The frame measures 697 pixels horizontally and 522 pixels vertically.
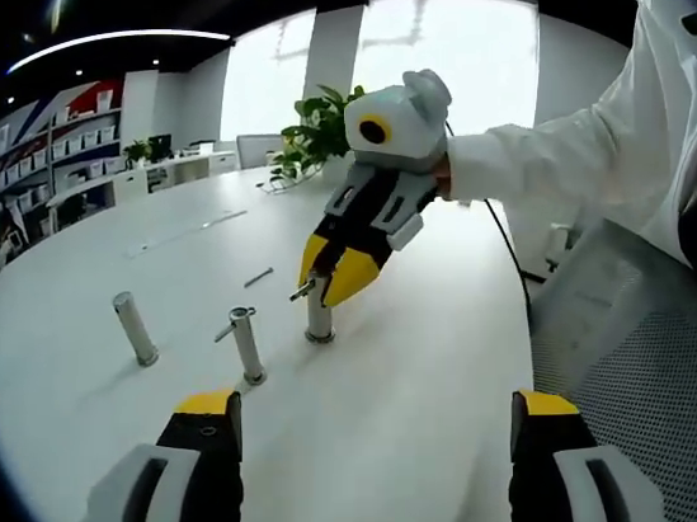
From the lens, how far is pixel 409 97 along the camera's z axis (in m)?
0.169

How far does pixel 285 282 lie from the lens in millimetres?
319

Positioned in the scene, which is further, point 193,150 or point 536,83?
point 193,150

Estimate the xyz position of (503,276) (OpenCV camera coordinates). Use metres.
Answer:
(0.247, 0.022, 0.378)

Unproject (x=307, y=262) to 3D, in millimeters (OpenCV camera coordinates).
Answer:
(-33, 1, 215)

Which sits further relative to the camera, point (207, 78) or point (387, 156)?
point (207, 78)

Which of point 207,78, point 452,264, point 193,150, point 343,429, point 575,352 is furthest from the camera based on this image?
point 207,78

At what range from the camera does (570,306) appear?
22.4cm

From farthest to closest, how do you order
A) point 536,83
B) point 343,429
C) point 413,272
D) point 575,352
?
point 536,83 → point 413,272 → point 575,352 → point 343,429

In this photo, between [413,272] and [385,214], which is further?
[413,272]

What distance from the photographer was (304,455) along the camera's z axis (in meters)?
0.135

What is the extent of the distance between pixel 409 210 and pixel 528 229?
7.511 ft

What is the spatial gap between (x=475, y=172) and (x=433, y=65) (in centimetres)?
250.1

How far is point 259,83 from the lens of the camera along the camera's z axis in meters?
2.946

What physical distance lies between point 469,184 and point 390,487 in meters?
0.259

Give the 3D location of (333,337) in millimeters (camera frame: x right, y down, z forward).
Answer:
(-14, 69, 238)

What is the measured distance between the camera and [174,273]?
0.317 m

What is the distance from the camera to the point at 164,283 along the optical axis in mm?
293

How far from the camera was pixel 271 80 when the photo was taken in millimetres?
2850

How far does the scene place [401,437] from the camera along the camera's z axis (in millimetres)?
150

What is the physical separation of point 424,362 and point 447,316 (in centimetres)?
8.0

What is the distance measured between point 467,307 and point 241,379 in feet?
0.841

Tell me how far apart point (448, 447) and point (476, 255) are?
37.2 centimetres
